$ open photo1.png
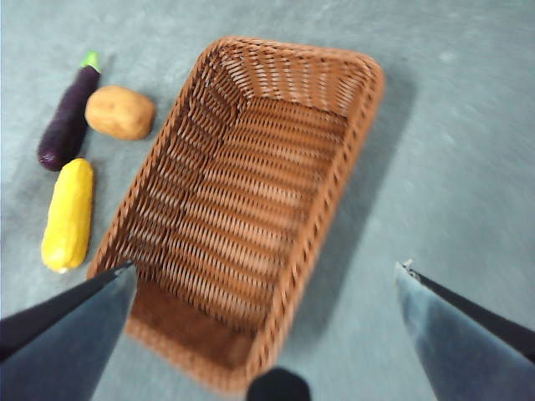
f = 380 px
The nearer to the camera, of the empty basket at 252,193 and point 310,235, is point 310,235.
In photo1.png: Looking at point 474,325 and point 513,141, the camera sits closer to point 474,325.
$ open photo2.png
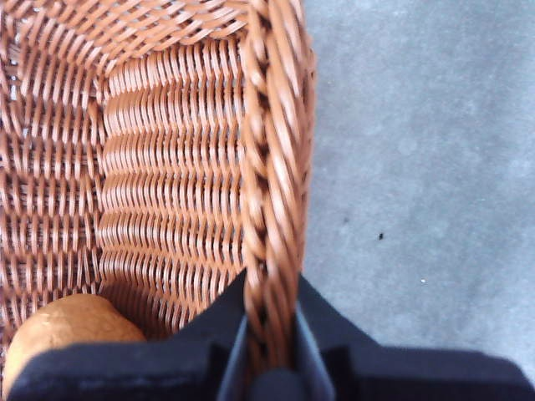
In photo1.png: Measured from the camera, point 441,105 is 0.353 meters away.
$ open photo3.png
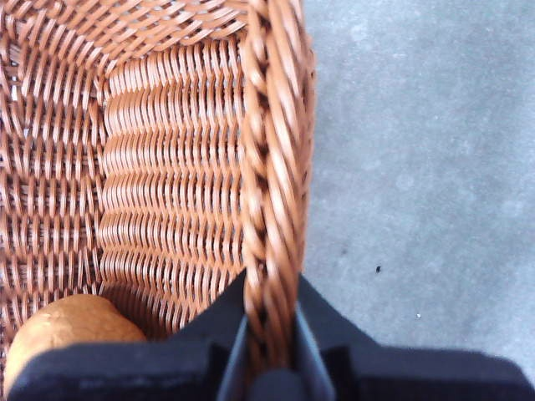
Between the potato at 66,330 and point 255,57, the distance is 0.141 meters.
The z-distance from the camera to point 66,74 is 0.217 meters.
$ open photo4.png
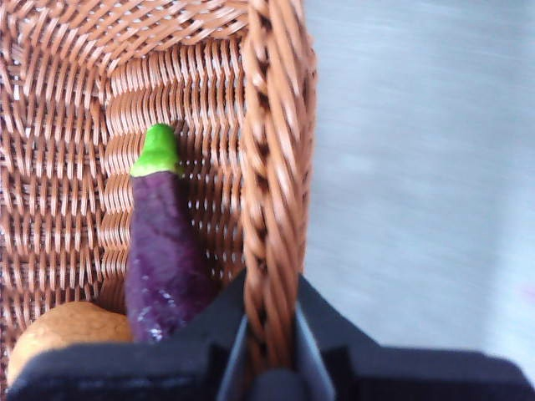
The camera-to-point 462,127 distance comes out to 0.221 meters.
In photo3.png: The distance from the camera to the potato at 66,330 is 0.159 meters.
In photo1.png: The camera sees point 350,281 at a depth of 0.326 meters.
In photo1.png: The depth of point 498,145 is 0.324 meters.
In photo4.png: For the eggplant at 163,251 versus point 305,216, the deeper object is the eggplant at 163,251.
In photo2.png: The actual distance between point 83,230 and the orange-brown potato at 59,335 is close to 0.077 meters.
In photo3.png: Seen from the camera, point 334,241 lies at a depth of 0.258 meters.
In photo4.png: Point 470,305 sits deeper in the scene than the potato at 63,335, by 0.050 meters.
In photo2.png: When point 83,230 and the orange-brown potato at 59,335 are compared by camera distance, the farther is point 83,230.
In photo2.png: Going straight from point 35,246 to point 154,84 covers 0.108 meters.
